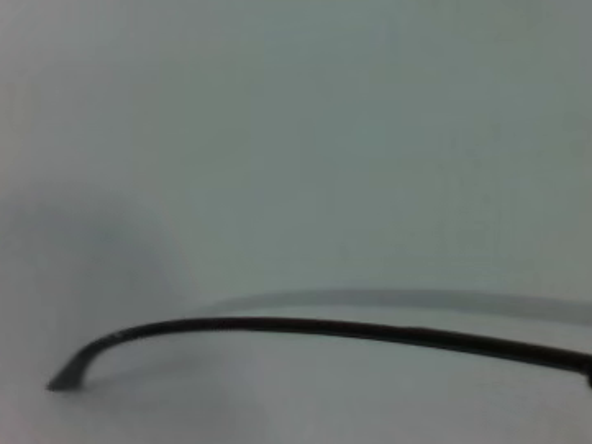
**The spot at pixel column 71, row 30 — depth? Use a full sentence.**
The spot at pixel column 71, row 30 is at a depth of 29.3 centimeters.

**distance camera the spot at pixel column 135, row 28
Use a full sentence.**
The spot at pixel column 135, row 28 is at a depth of 28.7 centimeters.

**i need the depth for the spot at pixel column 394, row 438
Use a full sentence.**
The z-distance from the camera to the spot at pixel column 394, row 438 is 23.9 centimeters.

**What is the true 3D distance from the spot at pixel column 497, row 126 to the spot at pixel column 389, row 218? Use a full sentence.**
Going straight from the spot at pixel column 497, row 126 to the spot at pixel column 389, row 218 covers 3.6 centimeters.

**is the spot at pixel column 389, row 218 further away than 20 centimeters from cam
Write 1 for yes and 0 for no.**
1

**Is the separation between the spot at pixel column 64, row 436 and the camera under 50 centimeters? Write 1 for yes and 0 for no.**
1

